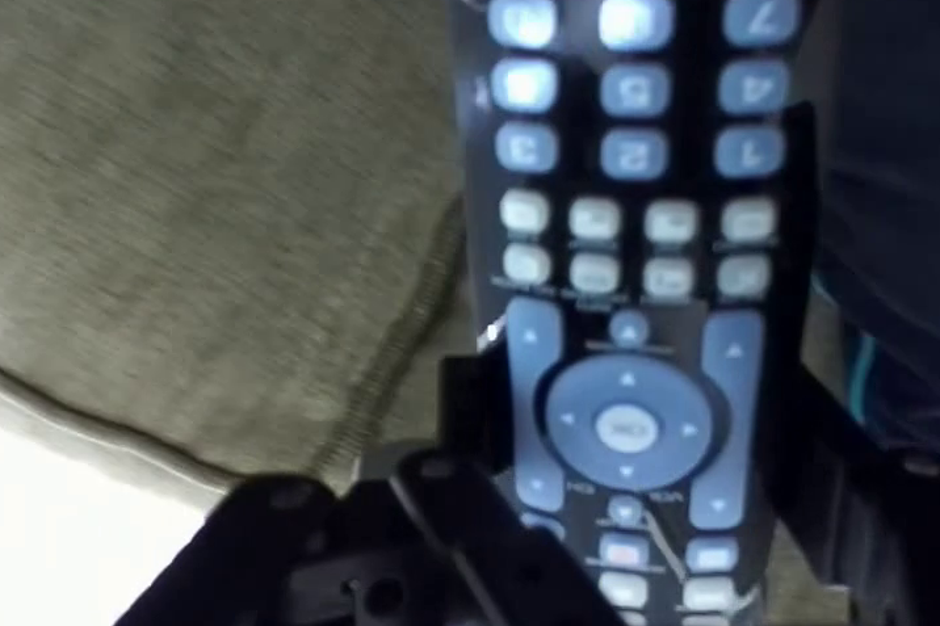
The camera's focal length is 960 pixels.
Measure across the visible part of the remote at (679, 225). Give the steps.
Real span ≈ 4.6 cm
Edges: (469, 225), (813, 225)
Span in pixels = 813 - 469 = 344 px
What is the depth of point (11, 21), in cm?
33.8
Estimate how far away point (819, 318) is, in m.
0.40
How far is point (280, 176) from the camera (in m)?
0.37
